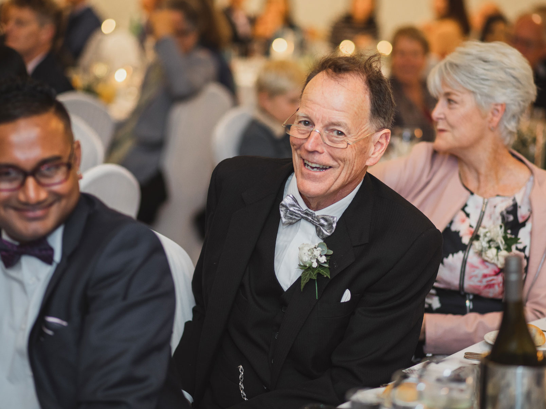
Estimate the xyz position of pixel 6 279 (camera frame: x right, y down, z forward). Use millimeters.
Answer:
(-589, 166, 1476)

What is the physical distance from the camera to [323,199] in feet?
6.28

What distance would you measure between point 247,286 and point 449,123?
103 cm

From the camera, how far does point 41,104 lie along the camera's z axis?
4.47ft

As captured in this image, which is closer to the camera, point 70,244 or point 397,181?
point 70,244

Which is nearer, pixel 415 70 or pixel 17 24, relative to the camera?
pixel 17 24

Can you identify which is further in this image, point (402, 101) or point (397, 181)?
point (402, 101)

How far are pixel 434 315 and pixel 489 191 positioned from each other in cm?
51

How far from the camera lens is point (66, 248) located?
1.40m

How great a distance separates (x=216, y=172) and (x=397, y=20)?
9.88 metres

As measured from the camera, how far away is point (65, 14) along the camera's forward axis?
8.04m

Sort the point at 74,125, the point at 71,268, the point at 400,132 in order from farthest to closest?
the point at 400,132, the point at 74,125, the point at 71,268

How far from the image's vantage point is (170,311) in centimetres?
143

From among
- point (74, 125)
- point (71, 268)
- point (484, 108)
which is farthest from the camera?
point (74, 125)

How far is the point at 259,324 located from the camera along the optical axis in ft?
6.06

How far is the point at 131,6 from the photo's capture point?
11676mm

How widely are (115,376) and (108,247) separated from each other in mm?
263

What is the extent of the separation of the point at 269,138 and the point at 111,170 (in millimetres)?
1281

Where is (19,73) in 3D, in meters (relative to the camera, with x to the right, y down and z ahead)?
(-1.05, -0.54, 2.77)

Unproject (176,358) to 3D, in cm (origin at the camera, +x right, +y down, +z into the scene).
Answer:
(-28, 45, 192)

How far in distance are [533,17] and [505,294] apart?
4427mm

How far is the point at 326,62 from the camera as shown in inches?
74.4

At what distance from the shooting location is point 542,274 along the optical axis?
2.25 m
